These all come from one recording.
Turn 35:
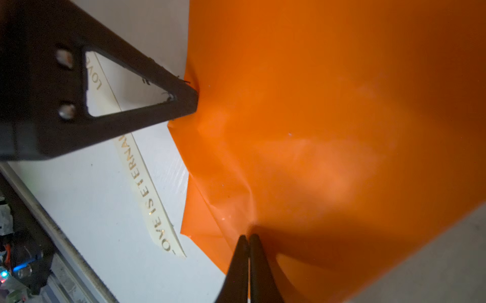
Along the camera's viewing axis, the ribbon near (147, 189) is 146mm out.
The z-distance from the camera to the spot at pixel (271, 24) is 83mm.
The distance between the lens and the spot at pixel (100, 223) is 170mm.
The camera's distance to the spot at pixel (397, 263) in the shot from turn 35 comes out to 80mm.
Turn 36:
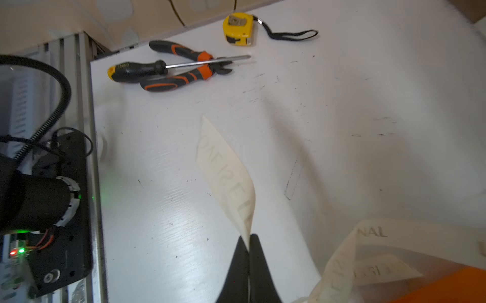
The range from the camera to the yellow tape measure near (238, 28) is 311mm.
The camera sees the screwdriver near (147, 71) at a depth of 289mm.
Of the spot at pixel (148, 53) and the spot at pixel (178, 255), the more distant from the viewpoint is the spot at pixel (148, 53).
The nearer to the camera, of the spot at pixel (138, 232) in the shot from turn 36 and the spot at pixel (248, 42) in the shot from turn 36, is the spot at pixel (138, 232) in the shot from turn 36.
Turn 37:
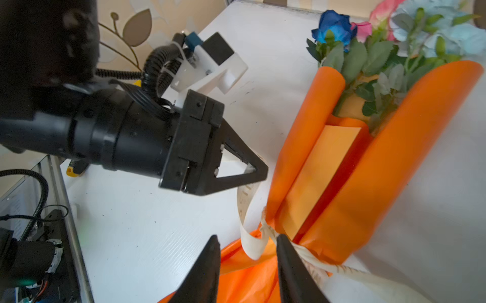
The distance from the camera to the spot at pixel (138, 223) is 306mm.
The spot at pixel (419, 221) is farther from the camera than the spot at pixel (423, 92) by 34mm.
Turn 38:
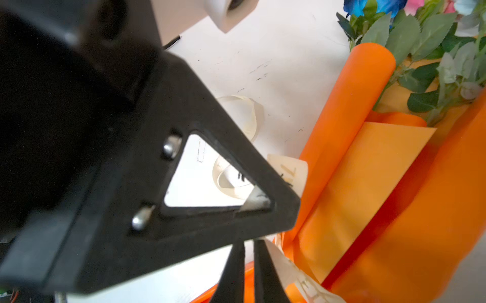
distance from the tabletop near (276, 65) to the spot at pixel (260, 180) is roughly 285mm
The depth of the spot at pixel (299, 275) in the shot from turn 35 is 89mm.
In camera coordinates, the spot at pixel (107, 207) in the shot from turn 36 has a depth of 246mm.
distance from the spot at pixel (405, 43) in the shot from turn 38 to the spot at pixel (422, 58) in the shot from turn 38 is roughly 36mm
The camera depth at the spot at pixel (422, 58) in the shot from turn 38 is 221mm.
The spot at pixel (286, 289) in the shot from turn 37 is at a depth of 75mm.
